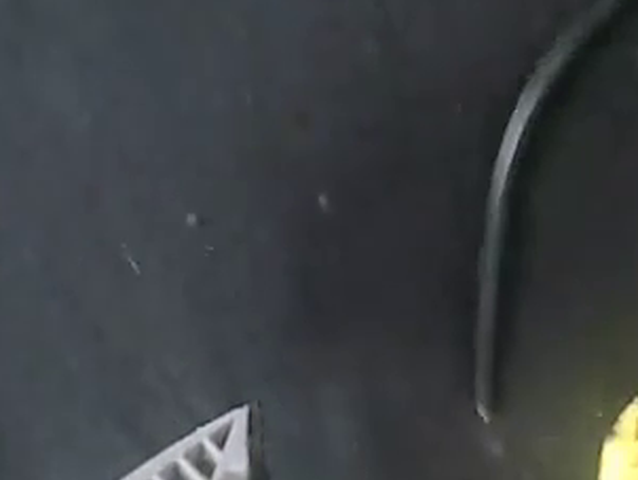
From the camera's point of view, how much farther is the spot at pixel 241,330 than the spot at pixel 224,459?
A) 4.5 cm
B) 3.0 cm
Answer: B)
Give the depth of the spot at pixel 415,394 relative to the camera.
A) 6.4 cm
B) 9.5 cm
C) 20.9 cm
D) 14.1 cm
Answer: D)
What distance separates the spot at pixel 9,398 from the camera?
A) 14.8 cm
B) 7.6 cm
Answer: A)
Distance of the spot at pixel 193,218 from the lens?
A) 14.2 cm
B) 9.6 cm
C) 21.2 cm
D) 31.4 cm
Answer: A)
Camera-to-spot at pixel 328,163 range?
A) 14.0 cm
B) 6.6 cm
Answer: A)
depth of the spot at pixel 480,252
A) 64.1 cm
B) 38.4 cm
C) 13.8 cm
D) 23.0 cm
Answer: C)
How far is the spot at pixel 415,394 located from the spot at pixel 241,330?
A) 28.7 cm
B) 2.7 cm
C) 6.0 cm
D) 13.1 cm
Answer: B)
